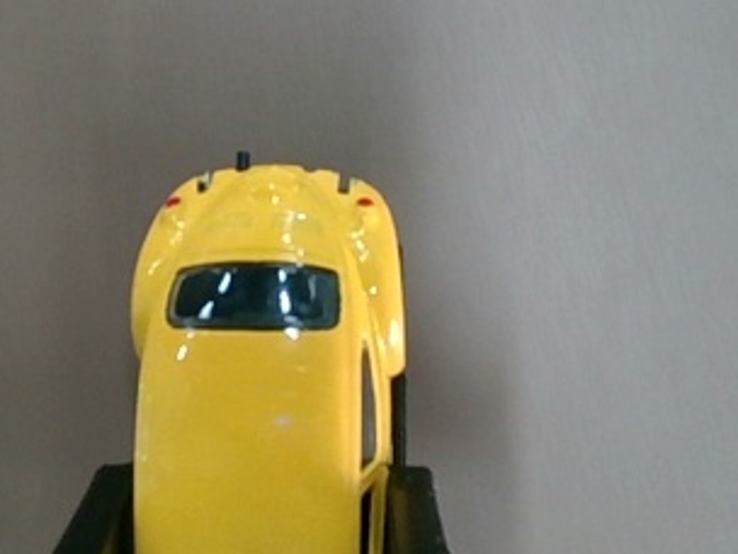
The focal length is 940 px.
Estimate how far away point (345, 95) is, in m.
0.196
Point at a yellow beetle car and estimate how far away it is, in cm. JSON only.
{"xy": [268, 302], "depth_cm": 13.8}
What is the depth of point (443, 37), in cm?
19.5
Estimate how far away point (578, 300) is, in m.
0.193
